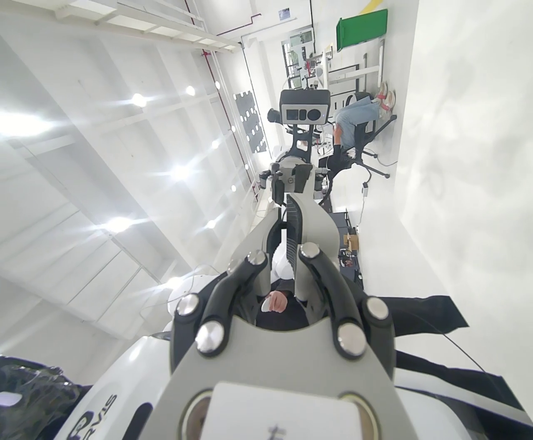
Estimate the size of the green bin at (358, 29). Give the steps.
True size ≈ 48.8 cm
Edges: (336, 35), (386, 24)
Apparent size = √((386 - 336)² + (35 - 24)²) = 51 px
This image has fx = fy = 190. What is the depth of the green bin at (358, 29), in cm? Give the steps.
Depth = focal length × true size / apparent size = 190 × 48.8 / 51 = 181.8 cm
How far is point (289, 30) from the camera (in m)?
5.450
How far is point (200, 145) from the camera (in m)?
5.110
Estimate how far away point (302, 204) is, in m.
0.109
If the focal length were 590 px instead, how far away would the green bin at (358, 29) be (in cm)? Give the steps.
Depth = focal length × true size / apparent size = 590 × 48.8 / 51 = 564.5 cm
